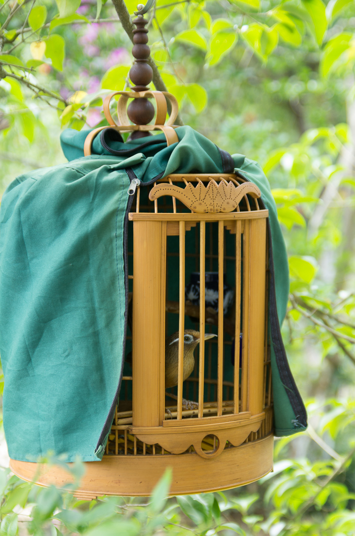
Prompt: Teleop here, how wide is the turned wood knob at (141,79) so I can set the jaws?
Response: 3.0 cm

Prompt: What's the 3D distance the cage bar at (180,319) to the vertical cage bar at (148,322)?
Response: 4.0 cm

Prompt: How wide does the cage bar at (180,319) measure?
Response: 0.6 cm

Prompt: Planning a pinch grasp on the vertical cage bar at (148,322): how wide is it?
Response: 3.7 cm

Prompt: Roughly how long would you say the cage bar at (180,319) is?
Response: 24.2 cm

